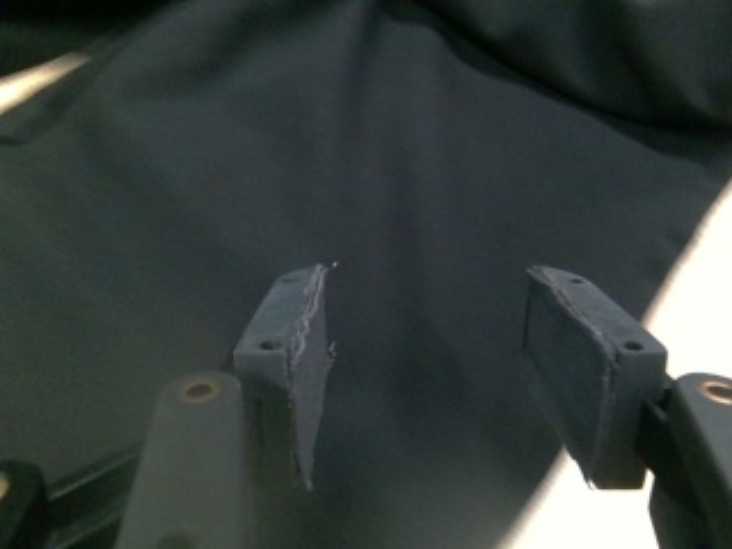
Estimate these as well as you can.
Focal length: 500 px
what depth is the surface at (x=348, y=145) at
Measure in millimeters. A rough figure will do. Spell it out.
One hundred eighty-two millimetres
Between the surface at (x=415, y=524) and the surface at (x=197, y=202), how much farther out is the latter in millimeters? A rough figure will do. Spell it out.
Forty-five millimetres
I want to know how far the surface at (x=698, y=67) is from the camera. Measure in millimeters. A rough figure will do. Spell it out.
One hundred eighty millimetres
